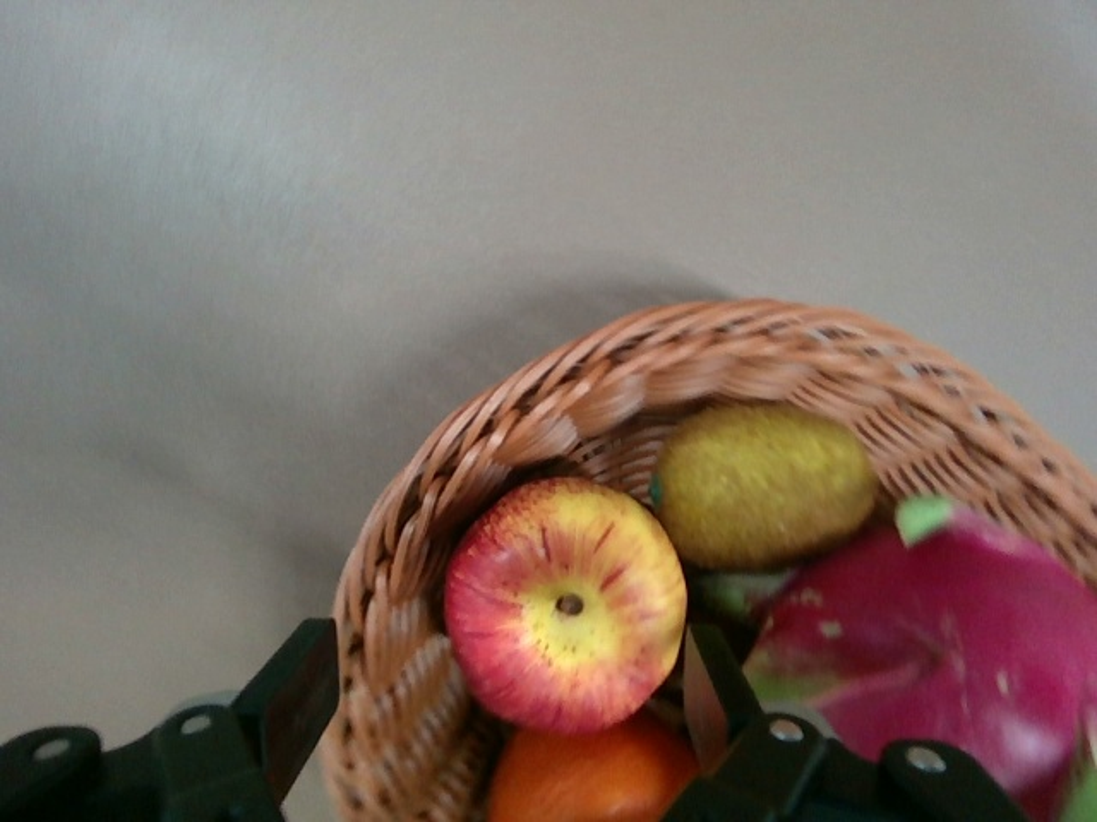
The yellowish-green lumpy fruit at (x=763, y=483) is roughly 66 millimetres across.
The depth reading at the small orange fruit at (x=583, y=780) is 186 millimetres.
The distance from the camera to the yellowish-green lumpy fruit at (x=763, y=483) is 187 millimetres.
